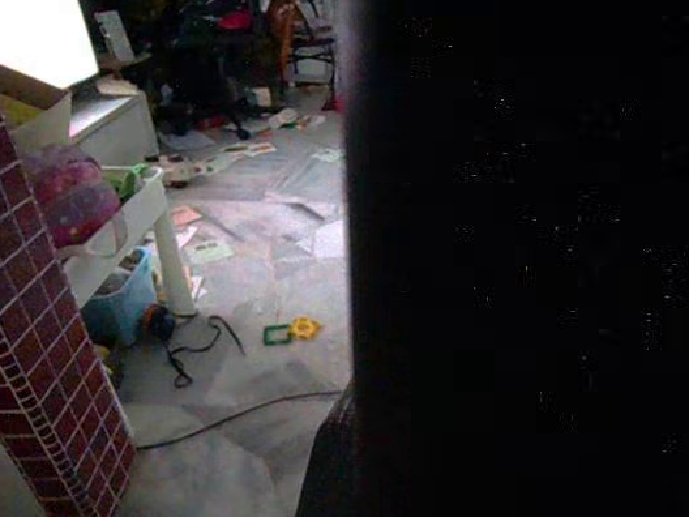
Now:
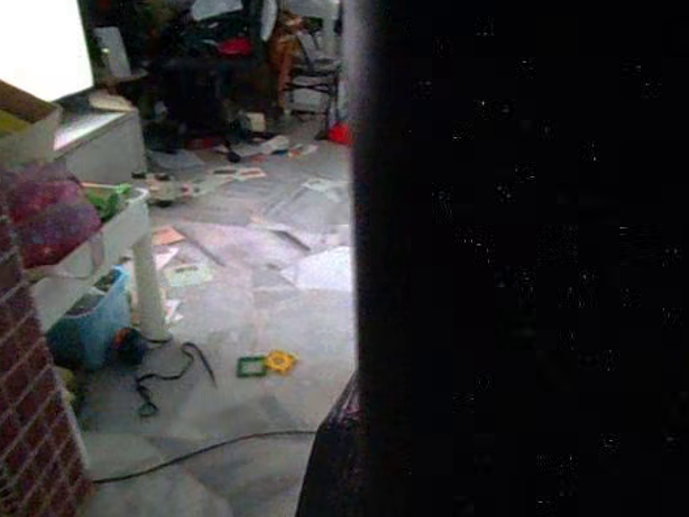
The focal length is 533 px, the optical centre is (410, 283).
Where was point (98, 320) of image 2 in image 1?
[127, 299]
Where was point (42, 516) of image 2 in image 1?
[95, 480]
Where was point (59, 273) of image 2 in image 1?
[87, 252]
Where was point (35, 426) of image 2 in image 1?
[80, 396]
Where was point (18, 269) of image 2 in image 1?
[49, 248]
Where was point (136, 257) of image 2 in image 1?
[158, 236]
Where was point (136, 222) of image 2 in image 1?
[154, 201]
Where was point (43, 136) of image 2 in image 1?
[58, 121]
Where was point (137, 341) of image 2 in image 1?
[166, 317]
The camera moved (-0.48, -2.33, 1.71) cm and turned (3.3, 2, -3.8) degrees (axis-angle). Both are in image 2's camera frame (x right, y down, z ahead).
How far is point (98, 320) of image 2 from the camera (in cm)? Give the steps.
In image 1: (127, 299)
Lens distortion: small
Without the rotation = (127, 299) rotated by (-3.3, -2, 3.8) degrees = (100, 311)
Shift in y = 311 - 320 = -9 px, too small to triangulate
Depth by eye: about 122.5 cm
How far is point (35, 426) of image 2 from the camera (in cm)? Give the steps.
In image 1: (80, 396)
Lens distortion: small
Without the rotation = (80, 396) rotated by (-3.3, -2, 3.8) degrees = (41, 408)
Shift in y = 408 - 426 = -18 px
Pixels from centre = 408 - 283 = 125 px
Depth = (focal length * move down - pixels from centre * move ahead) / shift = (533 * (-2.33) - 125 * 1.71) / (-18) = (-1241.89 - 213.75) / (-18) = -1455.64 / (-18) = 80.9 cm
